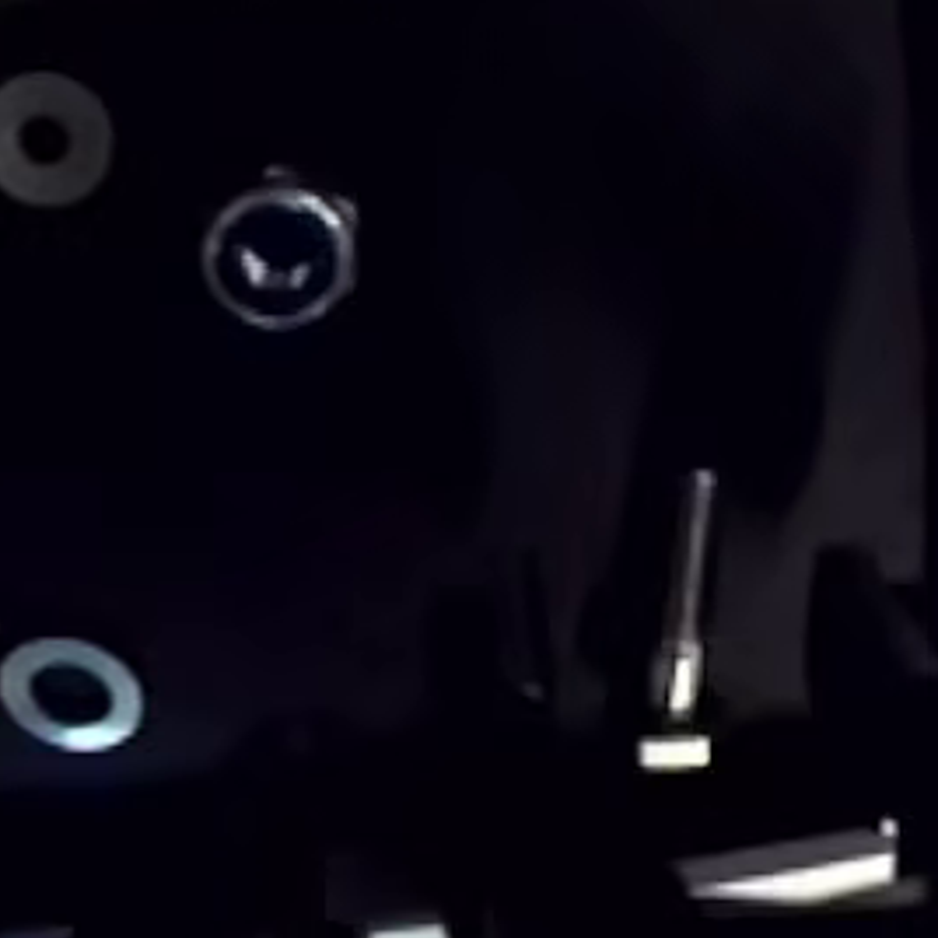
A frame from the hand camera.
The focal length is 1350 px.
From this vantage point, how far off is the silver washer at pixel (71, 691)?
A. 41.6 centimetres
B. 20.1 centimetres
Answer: B
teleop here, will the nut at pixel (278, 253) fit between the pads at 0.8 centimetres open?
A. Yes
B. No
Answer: B
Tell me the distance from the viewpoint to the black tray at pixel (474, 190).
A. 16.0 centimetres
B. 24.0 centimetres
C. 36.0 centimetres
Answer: A
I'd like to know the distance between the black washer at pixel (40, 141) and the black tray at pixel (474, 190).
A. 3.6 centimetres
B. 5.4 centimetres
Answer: B
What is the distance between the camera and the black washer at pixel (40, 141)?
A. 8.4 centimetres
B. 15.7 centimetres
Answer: B
